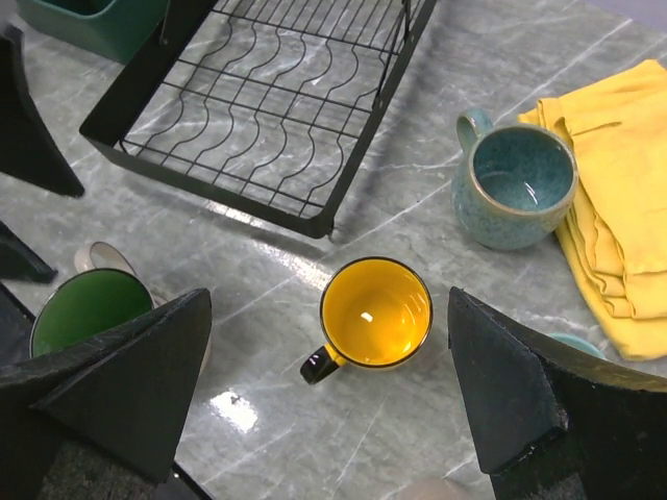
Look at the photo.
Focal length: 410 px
1. how wide is the small teal cup seen at (515,181), more than 2.1 inches? Yes or no?
Yes
2. what is distance of the yellow cup seen at (376,307) to the camera
[inches]
15.6 inches
